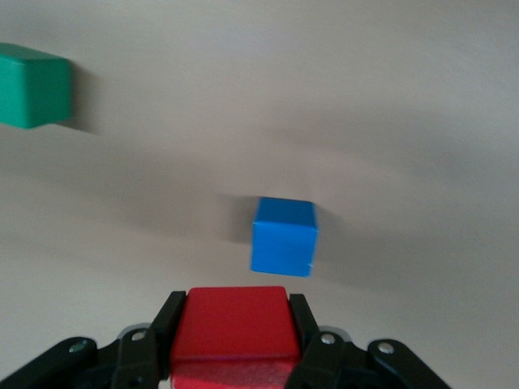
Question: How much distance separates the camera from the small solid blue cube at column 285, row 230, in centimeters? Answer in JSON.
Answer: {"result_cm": 24.2}

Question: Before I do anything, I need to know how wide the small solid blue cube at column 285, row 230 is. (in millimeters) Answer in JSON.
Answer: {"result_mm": 48}

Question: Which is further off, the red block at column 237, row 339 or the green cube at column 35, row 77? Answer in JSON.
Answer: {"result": "green cube"}

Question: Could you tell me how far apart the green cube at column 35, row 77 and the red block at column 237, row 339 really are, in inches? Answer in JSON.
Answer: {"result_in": 9.2}

